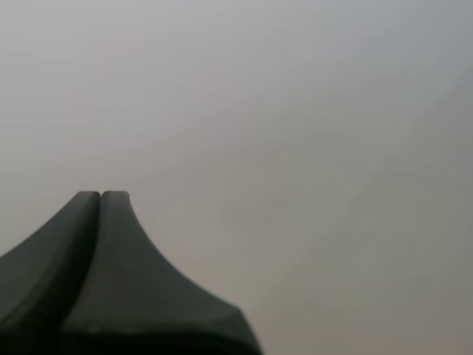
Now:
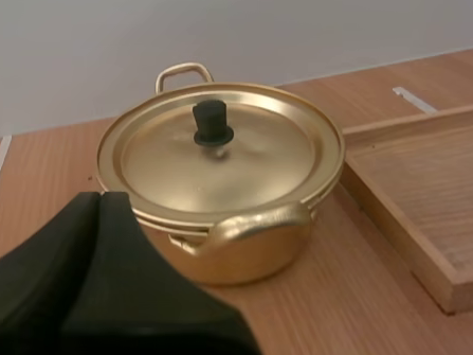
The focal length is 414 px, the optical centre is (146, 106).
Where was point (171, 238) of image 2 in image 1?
out of view
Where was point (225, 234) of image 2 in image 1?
out of view
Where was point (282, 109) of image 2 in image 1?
out of view
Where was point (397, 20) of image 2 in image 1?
[454, 327]
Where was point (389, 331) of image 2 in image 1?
out of view
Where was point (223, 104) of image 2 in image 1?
out of view
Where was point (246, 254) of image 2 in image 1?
out of view
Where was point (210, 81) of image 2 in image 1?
out of view
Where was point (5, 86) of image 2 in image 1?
out of view
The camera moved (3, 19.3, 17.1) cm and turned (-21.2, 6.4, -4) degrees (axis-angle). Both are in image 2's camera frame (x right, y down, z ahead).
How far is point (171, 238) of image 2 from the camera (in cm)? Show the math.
In image 1: out of view, so can't triangulate
Estimated depth ≈ 24.2 cm
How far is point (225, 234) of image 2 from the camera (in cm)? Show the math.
In image 1: out of view, so can't triangulate
Estimated depth ≈ 20.1 cm
